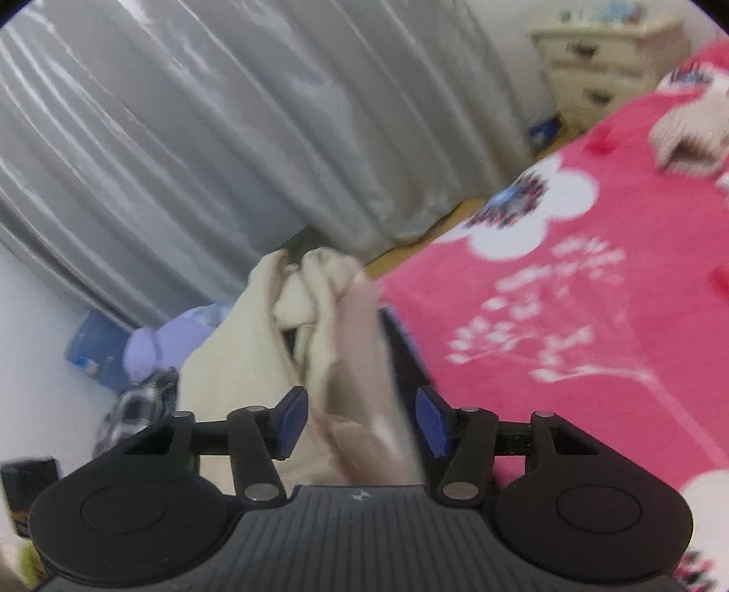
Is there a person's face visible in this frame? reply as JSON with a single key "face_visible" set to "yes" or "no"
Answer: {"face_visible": "no"}
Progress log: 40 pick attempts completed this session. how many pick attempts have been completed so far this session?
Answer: 40 pick attempts have been completed this session.
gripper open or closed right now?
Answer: open, fingers apart
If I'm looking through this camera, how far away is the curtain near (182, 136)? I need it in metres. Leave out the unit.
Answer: 0.912
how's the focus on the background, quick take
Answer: soft and blurry
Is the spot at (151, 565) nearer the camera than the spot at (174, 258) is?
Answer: Yes
